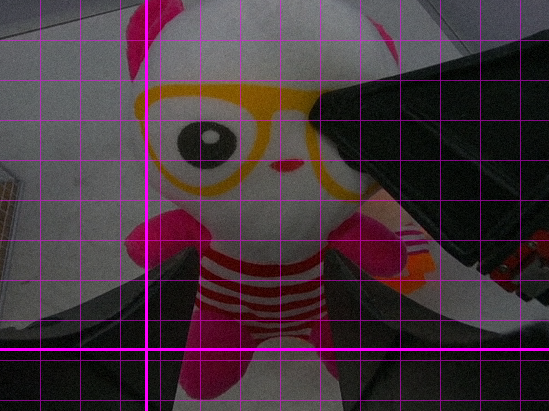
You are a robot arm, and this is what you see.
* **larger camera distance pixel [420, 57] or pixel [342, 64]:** pixel [420, 57]
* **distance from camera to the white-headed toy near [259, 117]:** 13.5 centimetres
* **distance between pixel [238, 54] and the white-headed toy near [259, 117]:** 2.3 centimetres
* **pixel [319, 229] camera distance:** 15.3 centimetres
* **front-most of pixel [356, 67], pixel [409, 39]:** pixel [356, 67]
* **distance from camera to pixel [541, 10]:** 54.3 centimetres
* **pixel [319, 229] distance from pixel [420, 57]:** 54.8 centimetres
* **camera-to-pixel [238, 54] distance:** 13.0 centimetres
